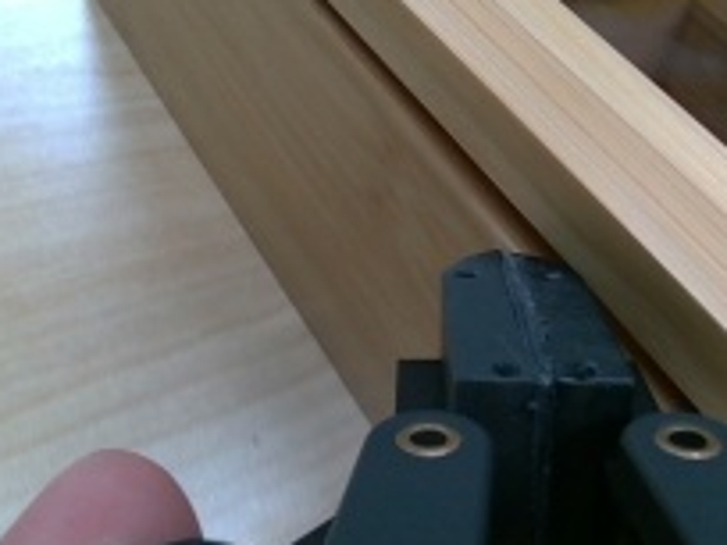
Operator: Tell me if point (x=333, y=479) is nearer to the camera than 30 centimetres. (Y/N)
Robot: Y
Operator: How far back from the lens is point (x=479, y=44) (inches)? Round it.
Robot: The camera is 4 inches from point (x=479, y=44).
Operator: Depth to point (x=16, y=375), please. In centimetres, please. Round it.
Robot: That's 16 centimetres.
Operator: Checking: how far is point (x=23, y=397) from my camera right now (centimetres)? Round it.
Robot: 16 centimetres, roughly.
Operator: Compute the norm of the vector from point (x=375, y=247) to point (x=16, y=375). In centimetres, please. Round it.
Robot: It comes to 8 centimetres.
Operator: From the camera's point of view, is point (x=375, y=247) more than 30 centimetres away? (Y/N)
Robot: N
